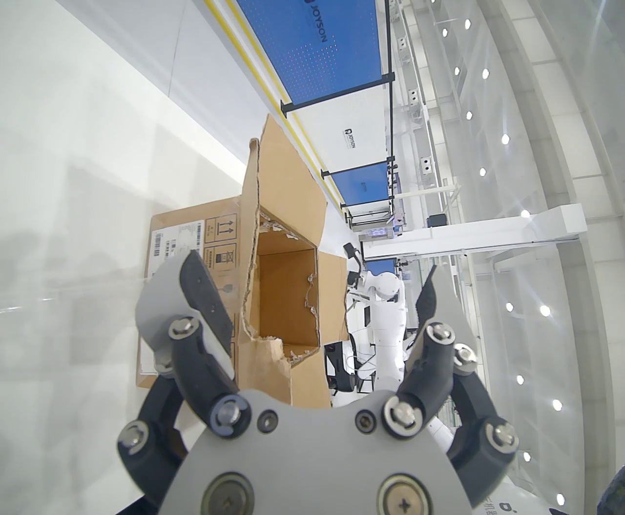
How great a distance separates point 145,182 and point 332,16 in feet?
6.89

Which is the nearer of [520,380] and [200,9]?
[200,9]

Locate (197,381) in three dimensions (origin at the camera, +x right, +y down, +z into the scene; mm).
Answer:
(-36, 37, 68)

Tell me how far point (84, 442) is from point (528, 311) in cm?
711.4

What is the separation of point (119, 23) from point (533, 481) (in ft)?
30.80

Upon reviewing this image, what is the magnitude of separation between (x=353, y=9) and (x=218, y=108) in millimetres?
1205

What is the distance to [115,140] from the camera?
297 mm

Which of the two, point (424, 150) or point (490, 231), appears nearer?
point (490, 231)

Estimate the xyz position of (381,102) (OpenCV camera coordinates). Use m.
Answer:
(0.655, -1.606, 2.366)

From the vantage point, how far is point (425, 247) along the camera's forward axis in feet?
18.45

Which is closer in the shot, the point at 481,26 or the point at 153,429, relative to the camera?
the point at 153,429

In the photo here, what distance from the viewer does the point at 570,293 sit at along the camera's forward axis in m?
4.33

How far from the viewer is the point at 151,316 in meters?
0.08

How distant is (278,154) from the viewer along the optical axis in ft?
1.13

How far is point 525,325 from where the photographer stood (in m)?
5.18

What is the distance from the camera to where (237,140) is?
1617 mm

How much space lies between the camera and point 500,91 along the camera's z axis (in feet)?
16.06

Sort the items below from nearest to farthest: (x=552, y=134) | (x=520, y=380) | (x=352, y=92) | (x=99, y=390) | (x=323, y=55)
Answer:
(x=99, y=390)
(x=323, y=55)
(x=352, y=92)
(x=552, y=134)
(x=520, y=380)

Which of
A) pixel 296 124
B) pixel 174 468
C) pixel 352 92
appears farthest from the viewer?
pixel 296 124

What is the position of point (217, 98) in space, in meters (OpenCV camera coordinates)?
(-0.644, -1.018, 1.447)

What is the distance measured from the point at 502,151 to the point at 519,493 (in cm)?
681.3

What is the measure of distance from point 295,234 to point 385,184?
13.012 ft

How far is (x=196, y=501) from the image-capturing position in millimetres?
47
